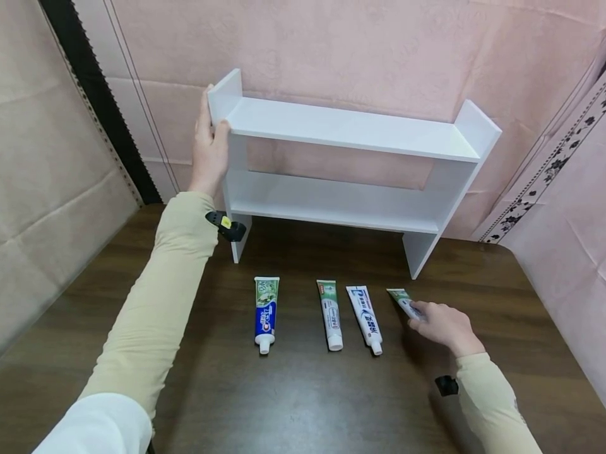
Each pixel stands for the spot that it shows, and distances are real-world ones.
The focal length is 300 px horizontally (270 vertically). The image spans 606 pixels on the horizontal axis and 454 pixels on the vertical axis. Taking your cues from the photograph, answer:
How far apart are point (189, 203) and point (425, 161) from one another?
1.598ft

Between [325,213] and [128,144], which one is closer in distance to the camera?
[325,213]

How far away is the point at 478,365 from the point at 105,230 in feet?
2.58

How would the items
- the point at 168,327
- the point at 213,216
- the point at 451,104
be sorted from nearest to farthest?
the point at 168,327
the point at 213,216
the point at 451,104

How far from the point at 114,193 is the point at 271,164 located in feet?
1.23

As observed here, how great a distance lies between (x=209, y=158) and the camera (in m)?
0.43

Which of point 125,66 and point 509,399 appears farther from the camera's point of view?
point 125,66

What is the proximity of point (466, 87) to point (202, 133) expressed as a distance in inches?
18.03

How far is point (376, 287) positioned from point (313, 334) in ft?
0.61

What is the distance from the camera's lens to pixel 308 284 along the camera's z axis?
25.48 inches

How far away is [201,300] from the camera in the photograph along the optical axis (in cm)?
61.5

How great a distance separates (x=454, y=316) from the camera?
46.3 centimetres

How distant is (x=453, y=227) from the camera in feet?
2.52

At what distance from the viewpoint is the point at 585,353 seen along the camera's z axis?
518mm

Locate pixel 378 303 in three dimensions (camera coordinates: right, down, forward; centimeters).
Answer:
(15.8, 17.7, 61.4)

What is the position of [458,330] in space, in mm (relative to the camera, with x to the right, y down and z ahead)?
(234, 172, 429)

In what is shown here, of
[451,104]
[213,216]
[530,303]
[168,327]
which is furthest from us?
[530,303]

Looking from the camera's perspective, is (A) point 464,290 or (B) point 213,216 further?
(A) point 464,290

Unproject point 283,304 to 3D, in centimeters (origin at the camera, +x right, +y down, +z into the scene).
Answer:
(-3.8, 17.2, 60.4)

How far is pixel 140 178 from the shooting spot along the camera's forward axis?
0.78m

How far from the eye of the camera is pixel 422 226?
22.77 inches

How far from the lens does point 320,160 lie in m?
0.67

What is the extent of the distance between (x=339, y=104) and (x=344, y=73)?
6.0 centimetres
